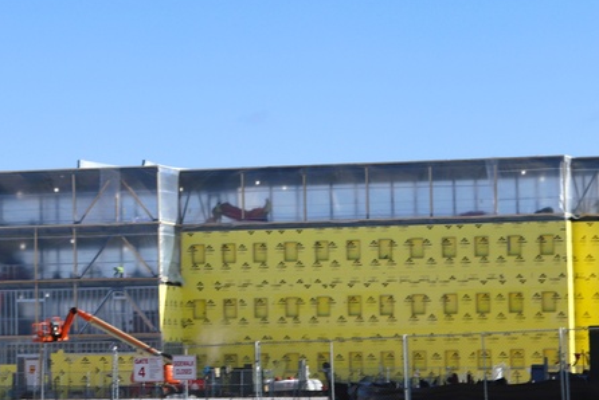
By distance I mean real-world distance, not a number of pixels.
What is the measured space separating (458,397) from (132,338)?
2759cm

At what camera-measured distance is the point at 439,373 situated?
261 ft

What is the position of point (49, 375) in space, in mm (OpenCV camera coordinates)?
(-10070, 7064, 76839)

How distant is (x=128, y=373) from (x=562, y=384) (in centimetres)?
3134

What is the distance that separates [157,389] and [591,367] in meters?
20.3

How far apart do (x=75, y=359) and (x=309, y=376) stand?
10233 millimetres

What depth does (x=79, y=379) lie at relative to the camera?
78.8 meters

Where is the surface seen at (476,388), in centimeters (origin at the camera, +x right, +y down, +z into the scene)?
(447, 480, 4930)

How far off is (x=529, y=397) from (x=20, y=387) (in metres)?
32.3

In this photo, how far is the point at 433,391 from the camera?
50.0 metres

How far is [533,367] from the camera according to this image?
57061 millimetres

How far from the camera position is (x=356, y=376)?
79337 mm

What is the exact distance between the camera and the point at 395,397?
50.4 m

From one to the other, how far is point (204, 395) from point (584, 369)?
12709 mm

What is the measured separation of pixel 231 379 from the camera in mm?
75827

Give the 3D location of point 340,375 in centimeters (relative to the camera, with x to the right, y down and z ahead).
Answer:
(164, 705, 7759)

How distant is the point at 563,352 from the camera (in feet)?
151

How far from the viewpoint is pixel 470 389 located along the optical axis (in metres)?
49.4
